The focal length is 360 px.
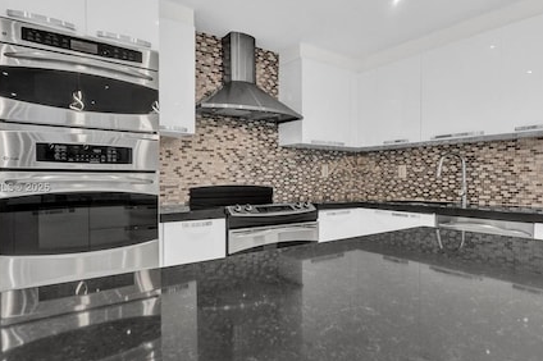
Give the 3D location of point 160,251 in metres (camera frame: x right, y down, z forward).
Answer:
(-0.71, 0.46, 2.37)

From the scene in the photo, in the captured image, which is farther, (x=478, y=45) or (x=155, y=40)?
(x=478, y=45)

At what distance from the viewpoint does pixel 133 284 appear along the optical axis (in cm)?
72

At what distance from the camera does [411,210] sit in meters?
3.01

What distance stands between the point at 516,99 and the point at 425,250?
2282 millimetres

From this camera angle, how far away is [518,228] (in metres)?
2.39

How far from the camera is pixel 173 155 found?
3101 mm

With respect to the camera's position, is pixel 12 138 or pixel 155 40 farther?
pixel 155 40

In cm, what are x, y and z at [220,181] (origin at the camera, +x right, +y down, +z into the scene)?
(-46, 1, 336)

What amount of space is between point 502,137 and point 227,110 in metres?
2.31

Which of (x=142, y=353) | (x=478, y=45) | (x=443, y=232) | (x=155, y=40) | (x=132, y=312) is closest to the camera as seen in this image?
(x=142, y=353)

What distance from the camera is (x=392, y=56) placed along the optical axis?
3.59 meters

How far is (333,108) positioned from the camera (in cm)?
374

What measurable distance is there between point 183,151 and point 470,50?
2548 millimetres

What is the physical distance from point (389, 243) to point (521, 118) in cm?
220

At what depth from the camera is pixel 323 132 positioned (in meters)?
3.66

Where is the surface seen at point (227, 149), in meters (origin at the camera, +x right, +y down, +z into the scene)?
(-0.40, -0.29, 3.42)

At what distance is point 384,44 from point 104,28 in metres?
2.49

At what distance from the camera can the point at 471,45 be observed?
2895 mm

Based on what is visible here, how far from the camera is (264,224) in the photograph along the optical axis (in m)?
2.85

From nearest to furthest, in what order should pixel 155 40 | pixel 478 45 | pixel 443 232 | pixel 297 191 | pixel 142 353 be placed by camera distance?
pixel 142 353
pixel 443 232
pixel 155 40
pixel 478 45
pixel 297 191

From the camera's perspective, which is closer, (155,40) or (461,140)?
(155,40)

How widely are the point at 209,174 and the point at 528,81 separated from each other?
2649 mm
